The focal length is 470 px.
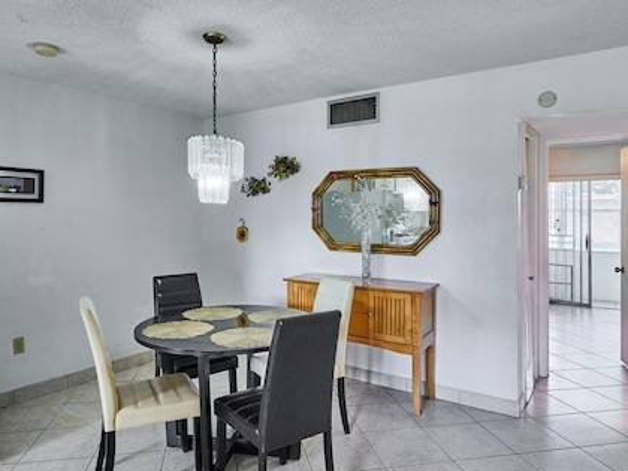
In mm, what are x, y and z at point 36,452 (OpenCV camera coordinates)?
(-1617, 1261, 2603)

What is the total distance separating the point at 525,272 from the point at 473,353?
698 millimetres

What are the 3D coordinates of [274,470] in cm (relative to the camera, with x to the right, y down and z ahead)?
(-22, 126, 253)

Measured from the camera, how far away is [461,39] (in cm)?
279

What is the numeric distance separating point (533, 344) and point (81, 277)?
3750 millimetres

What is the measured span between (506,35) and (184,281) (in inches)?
103

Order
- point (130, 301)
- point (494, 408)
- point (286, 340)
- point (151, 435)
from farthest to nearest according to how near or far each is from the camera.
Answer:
point (130, 301), point (494, 408), point (151, 435), point (286, 340)

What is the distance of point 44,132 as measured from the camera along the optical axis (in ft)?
11.2

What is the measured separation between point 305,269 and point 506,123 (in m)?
1.99

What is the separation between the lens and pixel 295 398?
2086mm

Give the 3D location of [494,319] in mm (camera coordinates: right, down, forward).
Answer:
(1249, 587, 3429)

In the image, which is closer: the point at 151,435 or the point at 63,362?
the point at 151,435

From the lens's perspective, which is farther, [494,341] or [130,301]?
[130,301]

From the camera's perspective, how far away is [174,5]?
219cm

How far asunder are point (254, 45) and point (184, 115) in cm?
208

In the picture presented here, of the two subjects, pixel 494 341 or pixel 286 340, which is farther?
pixel 494 341

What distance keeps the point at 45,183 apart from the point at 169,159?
4.17 feet

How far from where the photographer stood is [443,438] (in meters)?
2.98

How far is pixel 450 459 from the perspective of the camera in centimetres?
272

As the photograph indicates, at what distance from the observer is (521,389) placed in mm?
3389

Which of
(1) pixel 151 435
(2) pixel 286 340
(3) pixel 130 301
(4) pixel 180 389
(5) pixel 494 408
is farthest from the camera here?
(3) pixel 130 301

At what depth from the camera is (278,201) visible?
4427 mm

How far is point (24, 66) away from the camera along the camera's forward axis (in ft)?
9.94
